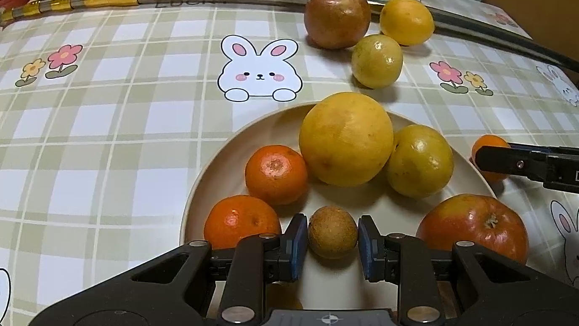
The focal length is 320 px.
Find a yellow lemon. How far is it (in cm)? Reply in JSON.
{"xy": [405, 19], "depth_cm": 30.9}
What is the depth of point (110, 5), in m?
0.278
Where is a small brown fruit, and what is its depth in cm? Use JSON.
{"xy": [333, 230], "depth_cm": 14.1}
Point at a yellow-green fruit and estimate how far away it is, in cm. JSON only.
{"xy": [419, 167], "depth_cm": 18.0}
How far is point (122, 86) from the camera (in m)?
0.215
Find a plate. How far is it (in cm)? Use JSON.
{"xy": [333, 285], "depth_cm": 16.2}
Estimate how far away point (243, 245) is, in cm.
9.6
